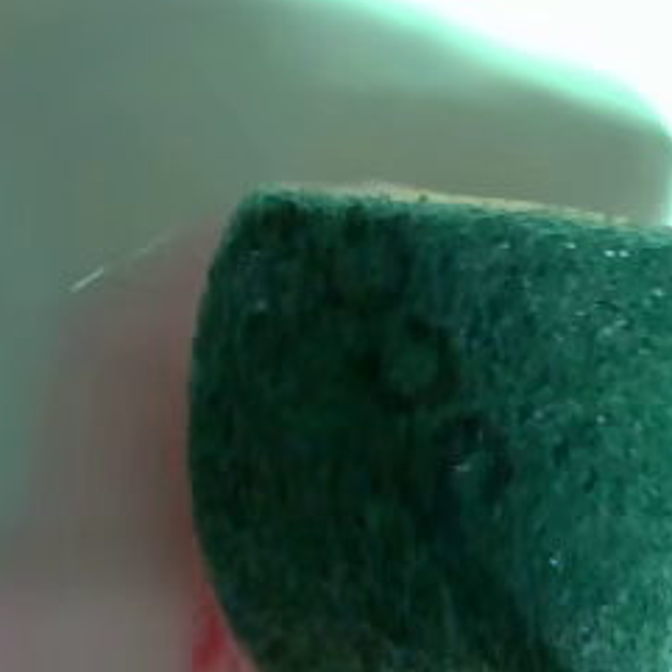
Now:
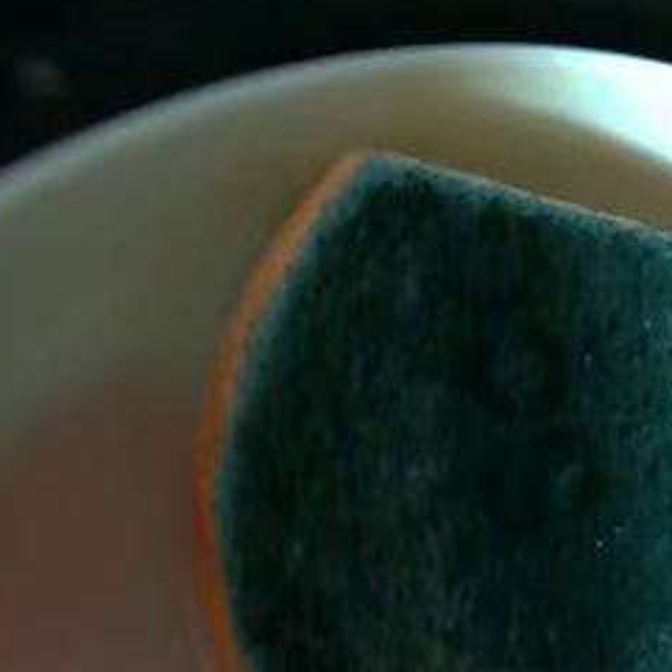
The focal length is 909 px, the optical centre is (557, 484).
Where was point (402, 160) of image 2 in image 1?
moved
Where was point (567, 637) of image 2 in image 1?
moved
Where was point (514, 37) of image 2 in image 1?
out of view
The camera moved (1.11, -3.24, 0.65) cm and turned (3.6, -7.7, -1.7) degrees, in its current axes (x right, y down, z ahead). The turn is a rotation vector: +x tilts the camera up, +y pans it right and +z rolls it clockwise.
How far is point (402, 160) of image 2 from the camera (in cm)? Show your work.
Same point in image 1: it moved, so can't triangulate
Depth by eye ~ 9.7 cm
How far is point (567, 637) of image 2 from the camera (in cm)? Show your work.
Same point in image 1: it moved, so can't triangulate
Depth by eye ~ 9.6 cm
